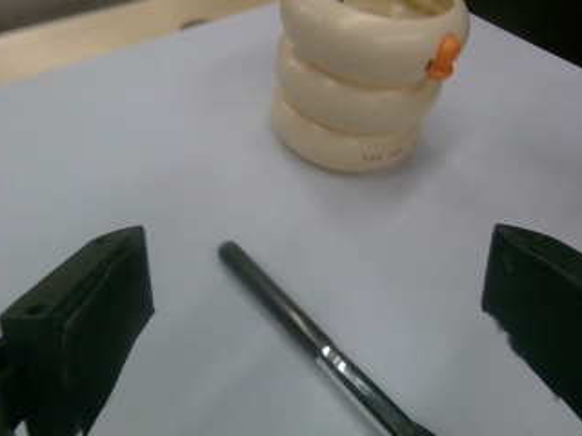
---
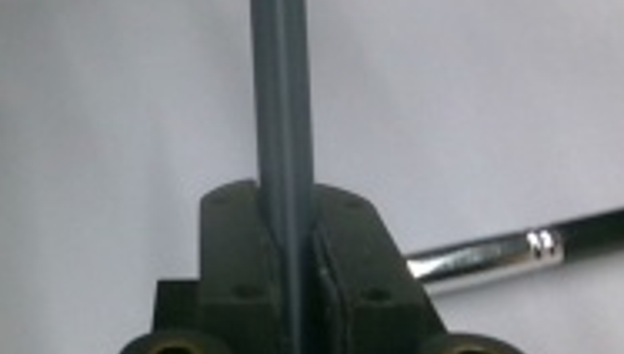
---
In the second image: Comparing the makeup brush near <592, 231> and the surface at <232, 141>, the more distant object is the surface at <232, 141>.
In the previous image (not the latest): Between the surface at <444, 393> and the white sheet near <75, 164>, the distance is 23cm.
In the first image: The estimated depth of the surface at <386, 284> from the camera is 21cm.
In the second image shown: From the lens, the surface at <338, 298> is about 8cm away.
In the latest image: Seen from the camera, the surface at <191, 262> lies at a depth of 23cm.
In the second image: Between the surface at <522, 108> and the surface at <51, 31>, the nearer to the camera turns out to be the surface at <522, 108>.
